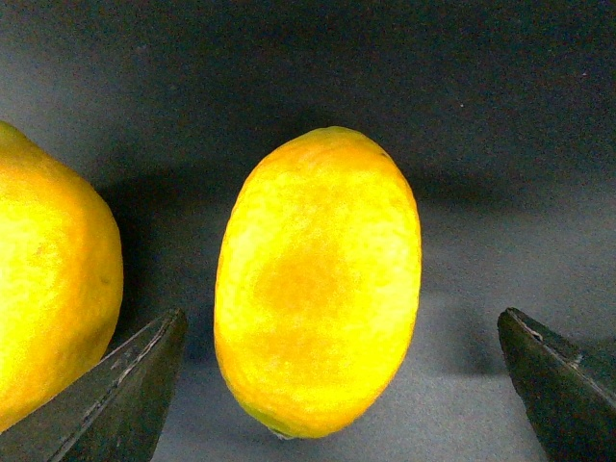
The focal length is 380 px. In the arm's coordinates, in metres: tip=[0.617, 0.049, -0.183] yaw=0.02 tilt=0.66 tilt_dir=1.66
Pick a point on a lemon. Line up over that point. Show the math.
Lemon: pixel (318, 279)
Where the gripper would land: (338, 321)
Gap right in the image ≈ -0.005 m
Gap up in the image ≈ 0.011 m
Image right, in the arm's axes = (cos(yaw), sin(yaw)) = (cos(0.02), sin(0.02)) = (1.000, 0.020)
Image up, in the arm's axes = (-sin(yaw), cos(yaw)) = (-0.020, 1.000)
Move = gap right × image right + gap up × image up = -0.005 × (1.000, 0.020) + 0.011 × (-0.020, 1.000) = (-0.005, 0.011) m
Goal = tip + move = (0.617, 0.049) + (-0.005, 0.011) = (0.612, 0.060) m
Distance to move = √((-0.005)² + 0.011²) = 0.012 m
Lined up to begin with (within 0.02 m)? 0.012 < 0.02, so yes
